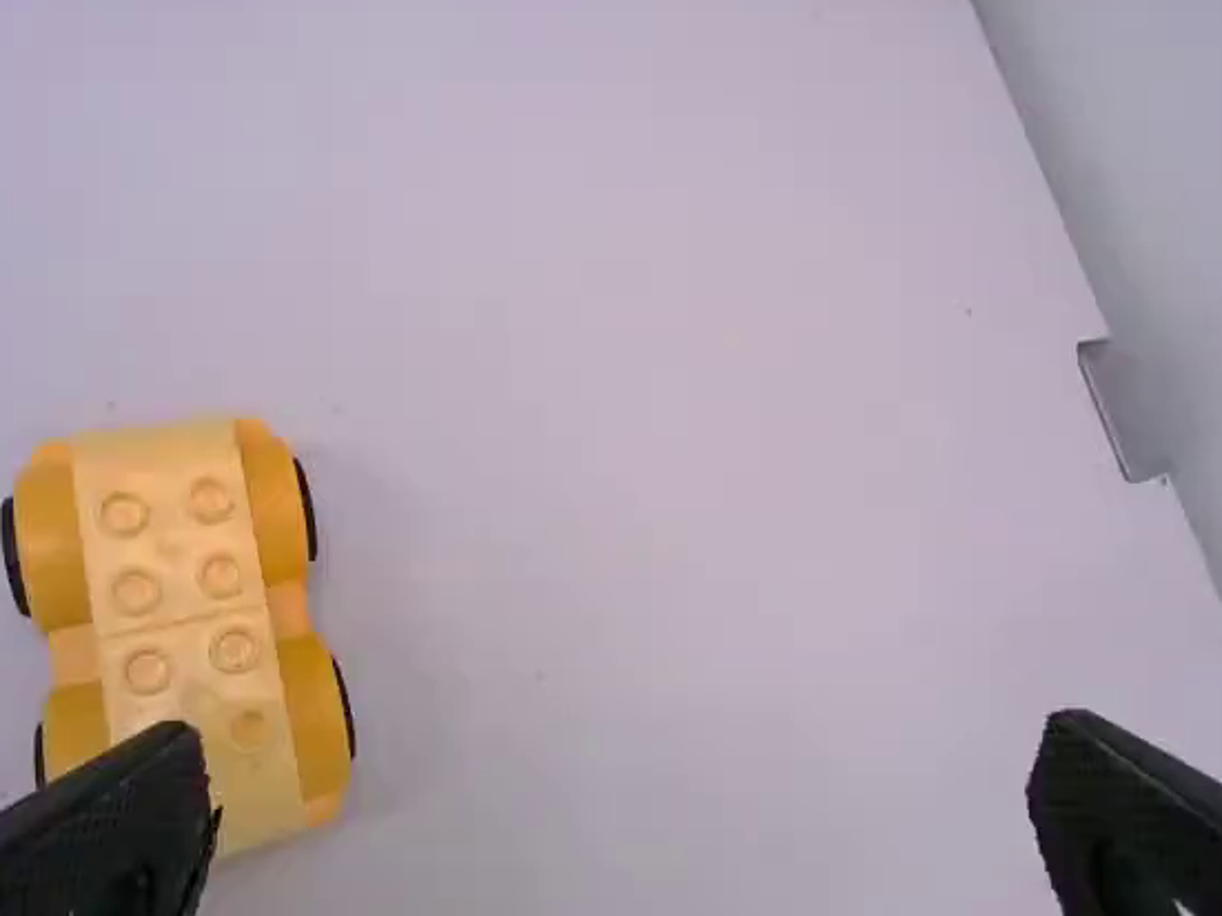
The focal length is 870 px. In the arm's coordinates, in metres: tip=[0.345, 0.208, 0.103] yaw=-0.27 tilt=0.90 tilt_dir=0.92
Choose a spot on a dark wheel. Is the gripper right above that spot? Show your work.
Dark wheel: pixel (7, 504)
Spot straight below the gripper: (387, 773)
Offset right in the picture ≈ -0.087 m
Offset up in the picture ≈ 0.053 m
Picture right, in the arm's axes = (cos(yaw), sin(yaw)) = (cos(-0.27), sin(-0.27)) = (0.964, -0.267)
Picture up, in the arm's axes = (-sin(yaw), cos(yaw)) = (0.267, 0.964)
Move = offset right × picture right + offset up × picture up = -0.087 × (0.964, -0.267) + 0.053 × (0.267, 0.964) = (-0.070, 0.074) m
New position = tip + move = (0.345, 0.208) + (-0.070, 0.074) = (0.275, 0.282) m
Length of the move = √((-0.070)² + 0.074²) = 0.102 m
Lined up (within 0.02 m)? 0.102 ≥ 0.02, so no
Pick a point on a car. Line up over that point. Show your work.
Car: pixel (156, 542)
Spot straight below the gripper: (387, 773)
Offset right in the picture ≈ -0.057 m
Offset up in the picture ≈ 0.043 m
Picture right, in the arm's axes = (cos(yaw), sin(yaw)) = (cos(-0.27), sin(-0.27)) = (0.964, -0.267)
Picture up, in the arm's axes = (-sin(yaw), cos(yaw)) = (0.267, 0.964)
Move = offset right × picture right + offset up × picture up = -0.057 × (0.964, -0.267) + 0.043 × (0.267, 0.964) = (-0.043, 0.057) m
New position = tip + move = (0.345, 0.208) + (-0.043, 0.057) = (0.302, 0.265) m
Length of the move = √((-0.043)² + 0.057²) = 0.071 m
Lined up before the move (within 0.02 m)? 0.071 ≥ 0.02, so no
